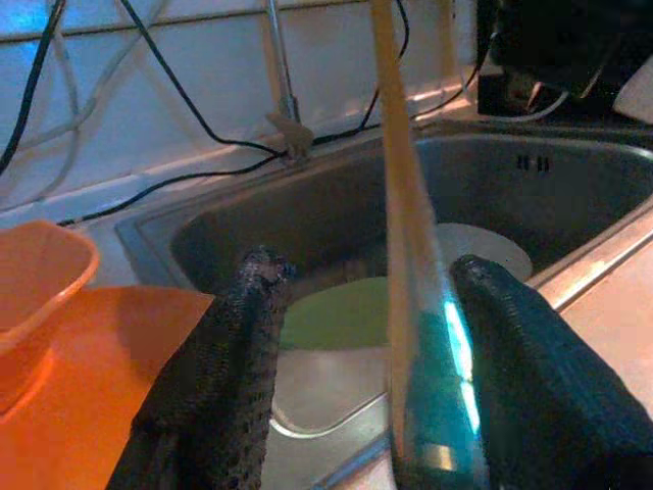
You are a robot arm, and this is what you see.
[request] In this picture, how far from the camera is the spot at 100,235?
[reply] Roughly 18.1 inches from the viewpoint.
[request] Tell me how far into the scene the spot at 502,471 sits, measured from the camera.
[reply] Roughly 2.8 inches.
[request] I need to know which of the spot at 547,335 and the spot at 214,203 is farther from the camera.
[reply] That would be the spot at 214,203.
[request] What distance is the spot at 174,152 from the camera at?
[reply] Its depth is about 21.9 inches.
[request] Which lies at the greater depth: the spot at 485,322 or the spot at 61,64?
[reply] That would be the spot at 61,64.
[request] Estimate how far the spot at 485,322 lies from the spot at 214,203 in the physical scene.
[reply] Roughly 18.5 inches in a straight line.
